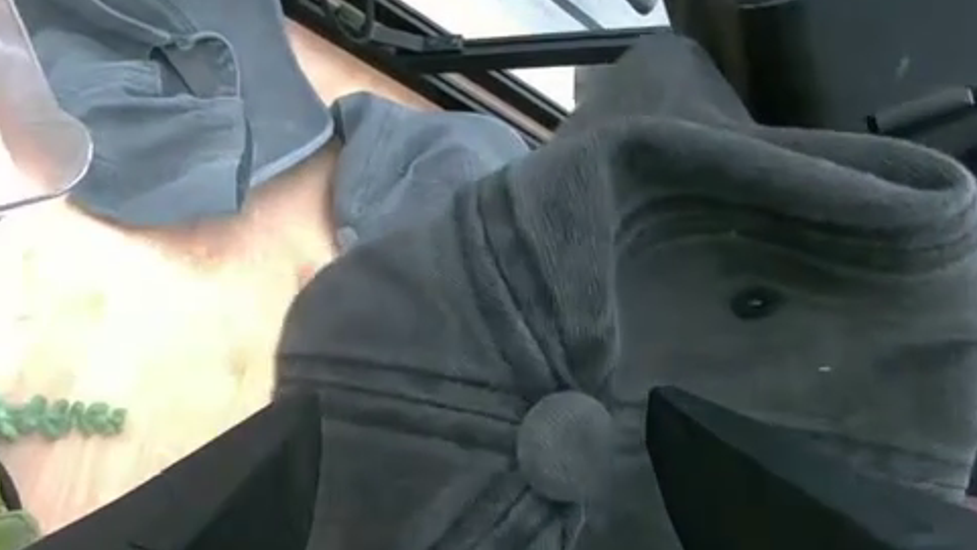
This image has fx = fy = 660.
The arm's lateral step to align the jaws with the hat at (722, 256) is 1.7 inches right.
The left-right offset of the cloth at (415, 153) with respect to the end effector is 0.5 inches left.
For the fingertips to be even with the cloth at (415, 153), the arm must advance 16.9 inches.
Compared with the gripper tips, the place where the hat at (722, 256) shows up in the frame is higher.
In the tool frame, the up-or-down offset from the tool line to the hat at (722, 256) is 0.9 inches up.
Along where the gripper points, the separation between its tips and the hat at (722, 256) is 0.5 inches.
